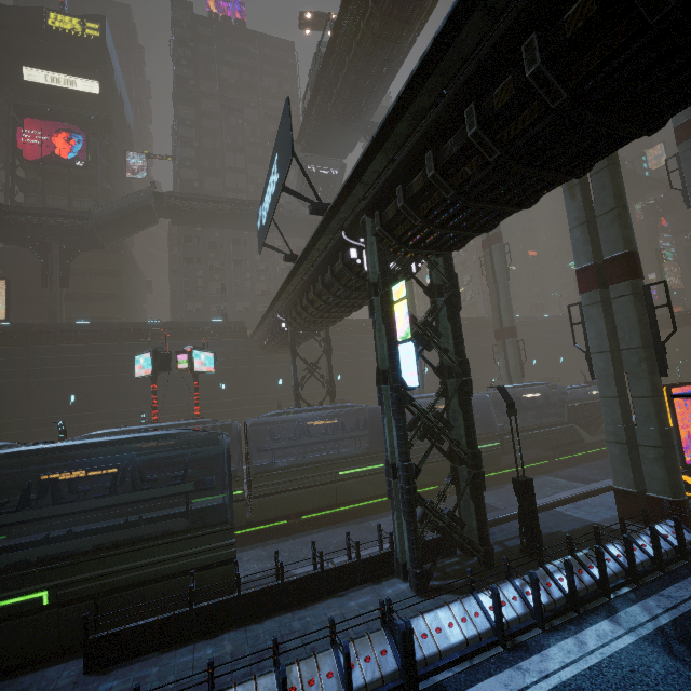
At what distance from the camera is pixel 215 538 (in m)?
10.5

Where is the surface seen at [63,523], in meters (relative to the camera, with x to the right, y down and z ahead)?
(-9.14, 5.75, 11.19)

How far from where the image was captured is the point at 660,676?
265 inches

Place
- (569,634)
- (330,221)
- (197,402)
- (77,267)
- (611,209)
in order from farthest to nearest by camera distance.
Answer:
1. (77,267)
2. (197,402)
3. (611,209)
4. (330,221)
5. (569,634)

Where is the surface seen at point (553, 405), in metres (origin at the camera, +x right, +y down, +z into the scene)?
(15.49, 4.47, 25.75)

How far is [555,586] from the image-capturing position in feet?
29.7

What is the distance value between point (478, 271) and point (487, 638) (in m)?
60.5

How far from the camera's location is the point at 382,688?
22.4ft

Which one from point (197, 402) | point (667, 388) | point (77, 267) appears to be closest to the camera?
point (667, 388)

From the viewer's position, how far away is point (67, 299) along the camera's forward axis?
1601 inches

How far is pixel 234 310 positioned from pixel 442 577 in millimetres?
39958

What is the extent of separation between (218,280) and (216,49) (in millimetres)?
35384

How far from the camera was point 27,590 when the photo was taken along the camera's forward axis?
29.0 ft

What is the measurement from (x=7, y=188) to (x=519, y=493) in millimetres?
62239

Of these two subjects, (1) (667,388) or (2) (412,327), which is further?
(1) (667,388)

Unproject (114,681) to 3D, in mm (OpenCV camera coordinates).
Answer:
(-5225, 7624, 7832)

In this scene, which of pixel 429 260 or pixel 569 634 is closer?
pixel 569 634

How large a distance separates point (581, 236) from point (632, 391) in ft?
21.5

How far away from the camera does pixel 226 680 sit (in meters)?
7.58

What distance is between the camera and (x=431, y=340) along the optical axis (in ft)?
37.1

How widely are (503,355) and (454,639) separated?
92.1 ft

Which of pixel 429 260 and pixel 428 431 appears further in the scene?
pixel 429 260

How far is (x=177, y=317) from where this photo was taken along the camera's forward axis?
46750 millimetres
